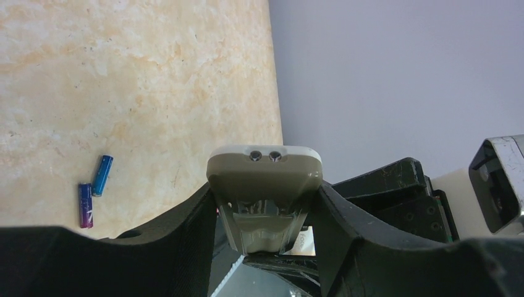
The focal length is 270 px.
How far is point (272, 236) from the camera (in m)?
0.157
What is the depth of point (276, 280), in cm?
72.6
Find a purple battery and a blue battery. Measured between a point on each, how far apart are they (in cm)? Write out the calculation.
Purple battery: pixel (84, 187), depth ≈ 25.5 cm
Blue battery: pixel (101, 179), depth ≈ 27.0 cm
Offset in the image plane ≈ 0.9 cm
Depth offset = 27.0 − 25.5 = 1.5 cm
Distance = √(offset in the image plane² + depth offset²) = √(0.9² + 1.5²) = 1.7 cm
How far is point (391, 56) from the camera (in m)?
0.709
